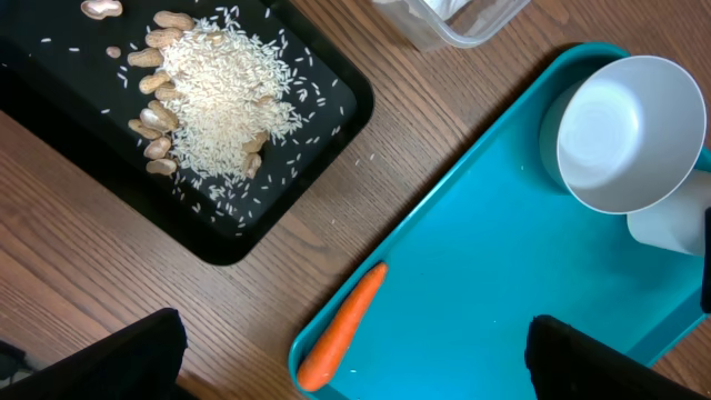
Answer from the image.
How far must the arm move sideways so the gripper is aligned with the carrot located at (319, 366)? -> It's 0.033 m to the left.
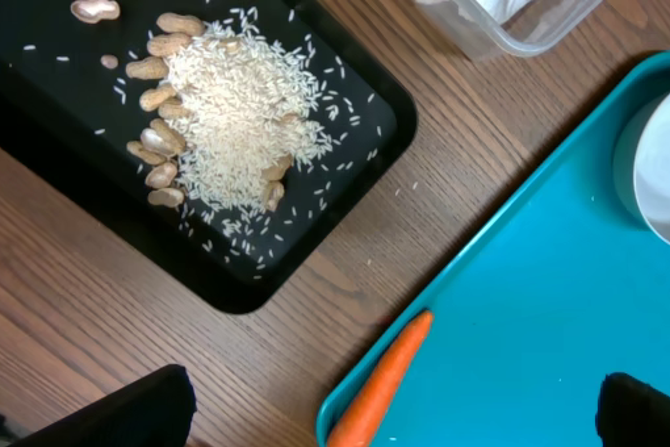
How far must the arm move sideways so the gripper is aligned with the carrot located at (352, 433)? -> It's 0.033 m to the left.
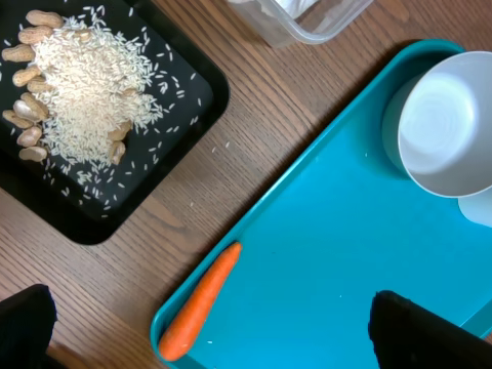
How far must the arm move sideways so the gripper is aligned with the carrot located at (178, 337)? -> It's 0.033 m to the left.
